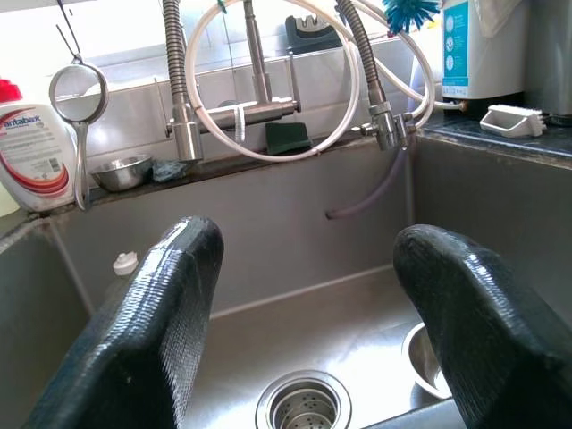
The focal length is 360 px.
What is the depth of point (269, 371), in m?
0.452
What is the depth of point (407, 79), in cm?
53.2
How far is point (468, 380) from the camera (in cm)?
6.9
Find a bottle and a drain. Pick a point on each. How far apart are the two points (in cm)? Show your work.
Bottle: at (37, 140), depth ~ 43.6 cm
Drain: at (305, 399), depth ~ 41.4 cm
Difference across the image ~ 45.0 cm
Depth difference = 43.6 - 41.4 = 2.2 cm
Distance = sqrt(difference across the image**2 + depth difference**2) = sqrt(45.0**2 + 2.2**2) = 45.1 cm
